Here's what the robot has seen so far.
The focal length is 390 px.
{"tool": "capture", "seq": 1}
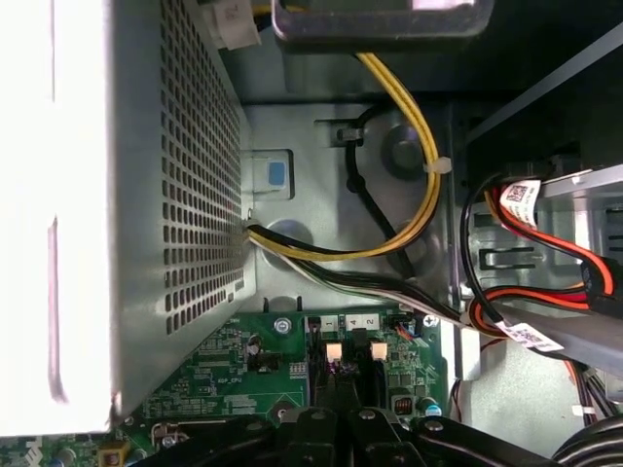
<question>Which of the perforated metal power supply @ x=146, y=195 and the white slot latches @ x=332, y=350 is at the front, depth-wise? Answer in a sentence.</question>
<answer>The closer one is the perforated metal power supply.</answer>
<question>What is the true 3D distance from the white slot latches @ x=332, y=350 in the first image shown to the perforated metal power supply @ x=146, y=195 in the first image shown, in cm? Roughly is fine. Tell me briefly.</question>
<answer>About 13 centimeters apart.</answer>
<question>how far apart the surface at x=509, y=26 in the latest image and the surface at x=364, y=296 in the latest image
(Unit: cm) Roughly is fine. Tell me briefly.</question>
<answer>Around 13 centimeters, point to point.</answer>
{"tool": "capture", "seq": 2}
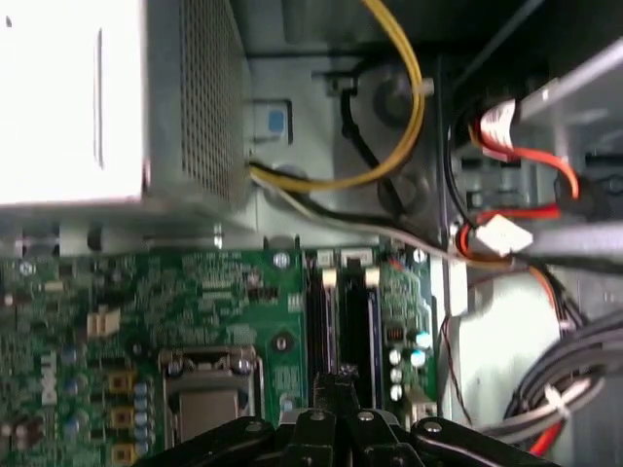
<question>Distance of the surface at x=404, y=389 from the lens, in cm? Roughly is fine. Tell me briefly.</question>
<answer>Around 19 centimeters.</answer>
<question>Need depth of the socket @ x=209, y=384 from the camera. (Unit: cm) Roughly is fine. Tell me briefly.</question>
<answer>Maybe 20 centimeters.</answer>
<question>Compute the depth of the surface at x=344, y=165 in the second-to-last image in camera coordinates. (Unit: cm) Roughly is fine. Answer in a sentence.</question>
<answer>The camera is 20 centimeters from the surface at x=344, y=165 in the second-to-last image.</answer>
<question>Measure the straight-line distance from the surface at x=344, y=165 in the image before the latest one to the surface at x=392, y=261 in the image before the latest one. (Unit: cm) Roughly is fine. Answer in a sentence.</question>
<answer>I get 6 centimeters.</answer>
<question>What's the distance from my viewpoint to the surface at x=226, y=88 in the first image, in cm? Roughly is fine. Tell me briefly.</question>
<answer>Roughly 13 centimeters.</answer>
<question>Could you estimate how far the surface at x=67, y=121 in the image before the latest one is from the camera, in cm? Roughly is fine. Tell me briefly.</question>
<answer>Looks like 5 centimeters.</answer>
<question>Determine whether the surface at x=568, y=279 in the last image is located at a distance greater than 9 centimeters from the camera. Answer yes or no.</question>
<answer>yes</answer>
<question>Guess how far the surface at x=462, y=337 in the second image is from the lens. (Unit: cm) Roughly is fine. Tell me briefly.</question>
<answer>22 centimeters or so.</answer>
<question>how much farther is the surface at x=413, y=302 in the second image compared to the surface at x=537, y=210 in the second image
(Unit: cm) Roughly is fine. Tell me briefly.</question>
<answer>Around 6 centimeters deeper.</answer>
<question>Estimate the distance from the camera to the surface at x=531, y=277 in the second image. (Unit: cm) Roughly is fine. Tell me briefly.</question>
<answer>Depth: 22 centimeters.</answer>
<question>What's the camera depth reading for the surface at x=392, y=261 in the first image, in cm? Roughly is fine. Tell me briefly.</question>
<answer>Roughly 20 centimeters from the viewpoint.</answer>
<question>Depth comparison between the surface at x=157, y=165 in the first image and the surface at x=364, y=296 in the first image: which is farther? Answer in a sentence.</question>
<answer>The surface at x=364, y=296 in the first image is the more distant one.</answer>
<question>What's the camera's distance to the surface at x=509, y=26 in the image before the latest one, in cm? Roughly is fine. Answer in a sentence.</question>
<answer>It's roughly 13 centimeters from the lens.</answer>
